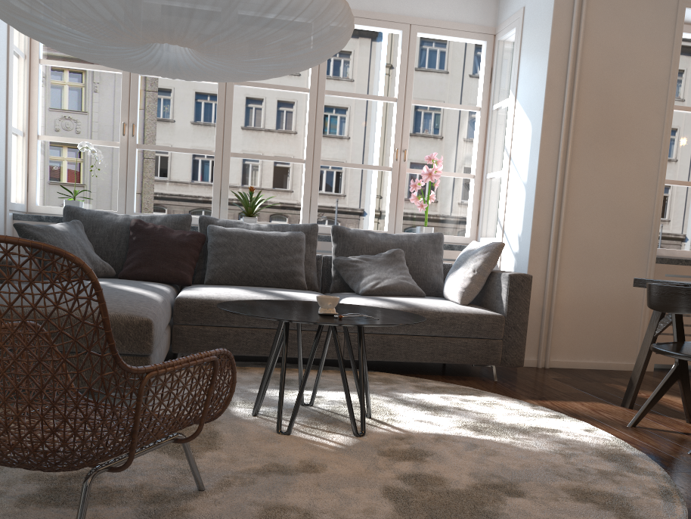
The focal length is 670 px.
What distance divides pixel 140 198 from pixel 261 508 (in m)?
60.2

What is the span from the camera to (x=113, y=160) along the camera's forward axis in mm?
58929

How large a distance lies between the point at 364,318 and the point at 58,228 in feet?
7.79

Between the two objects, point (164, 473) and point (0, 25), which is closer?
point (164, 473)

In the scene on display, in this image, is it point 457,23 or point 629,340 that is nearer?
point 629,340

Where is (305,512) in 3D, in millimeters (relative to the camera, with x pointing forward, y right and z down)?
(1783, -109, 693)

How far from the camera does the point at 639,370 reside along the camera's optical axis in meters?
3.45

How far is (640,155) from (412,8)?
80.4 inches

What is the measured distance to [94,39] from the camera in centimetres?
258

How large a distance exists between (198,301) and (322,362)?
39.8 inches

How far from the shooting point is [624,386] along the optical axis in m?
4.09

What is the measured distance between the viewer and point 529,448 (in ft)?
8.38

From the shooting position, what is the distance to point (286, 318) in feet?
7.65

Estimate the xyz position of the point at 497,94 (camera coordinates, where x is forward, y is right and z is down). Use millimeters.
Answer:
(17732, 3917, -4210)

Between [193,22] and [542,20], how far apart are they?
307 cm

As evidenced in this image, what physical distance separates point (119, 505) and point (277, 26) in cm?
168

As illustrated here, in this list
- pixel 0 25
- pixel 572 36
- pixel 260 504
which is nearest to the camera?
pixel 260 504

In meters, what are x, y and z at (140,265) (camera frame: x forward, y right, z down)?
(4.16, -1.28, 0.04)

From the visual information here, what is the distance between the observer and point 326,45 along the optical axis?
2.72 meters

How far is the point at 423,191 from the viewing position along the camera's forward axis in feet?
180

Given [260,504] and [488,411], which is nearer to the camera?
[260,504]

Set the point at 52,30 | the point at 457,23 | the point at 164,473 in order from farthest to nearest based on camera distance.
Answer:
the point at 457,23
the point at 52,30
the point at 164,473

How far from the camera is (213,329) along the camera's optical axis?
3.63m
